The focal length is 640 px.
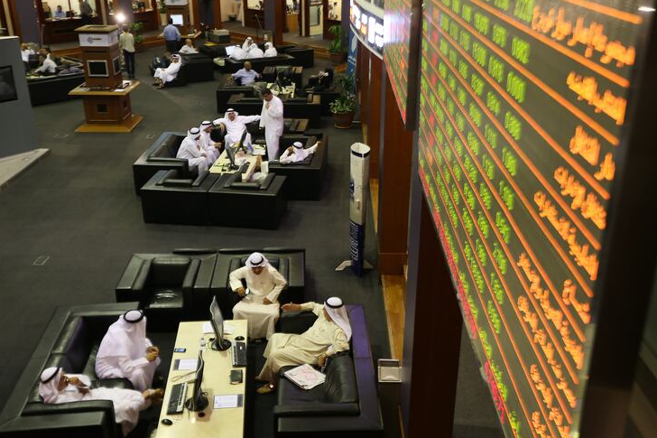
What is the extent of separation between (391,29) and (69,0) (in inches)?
857

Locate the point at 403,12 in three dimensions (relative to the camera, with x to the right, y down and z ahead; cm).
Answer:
(49, -134, 416)

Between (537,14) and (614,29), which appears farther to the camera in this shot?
(537,14)

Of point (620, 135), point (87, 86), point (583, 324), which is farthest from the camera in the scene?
point (87, 86)

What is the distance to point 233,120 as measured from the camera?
1270cm

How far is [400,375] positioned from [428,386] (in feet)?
2.17

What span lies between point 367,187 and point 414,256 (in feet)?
11.6

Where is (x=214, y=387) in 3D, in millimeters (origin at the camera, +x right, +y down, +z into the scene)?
(-1052, 1554, 5881)

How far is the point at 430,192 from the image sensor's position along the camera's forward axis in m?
3.21

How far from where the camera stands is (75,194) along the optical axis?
1109 cm

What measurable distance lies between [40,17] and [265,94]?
587 inches

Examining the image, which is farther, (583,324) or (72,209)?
(72,209)

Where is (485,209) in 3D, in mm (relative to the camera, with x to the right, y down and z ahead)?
(475, -30, 1938)

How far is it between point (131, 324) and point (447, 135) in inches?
181

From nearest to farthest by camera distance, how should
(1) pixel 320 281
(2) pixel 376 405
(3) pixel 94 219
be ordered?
(2) pixel 376 405 < (1) pixel 320 281 < (3) pixel 94 219

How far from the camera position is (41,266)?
345 inches

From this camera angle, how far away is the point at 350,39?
1687cm

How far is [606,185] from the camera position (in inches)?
41.9

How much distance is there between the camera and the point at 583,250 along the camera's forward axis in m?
1.17

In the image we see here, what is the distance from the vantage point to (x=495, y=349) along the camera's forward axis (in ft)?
6.10

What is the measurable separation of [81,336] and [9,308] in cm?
186

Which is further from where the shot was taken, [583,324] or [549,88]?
[549,88]

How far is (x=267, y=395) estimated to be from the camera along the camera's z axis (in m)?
6.56
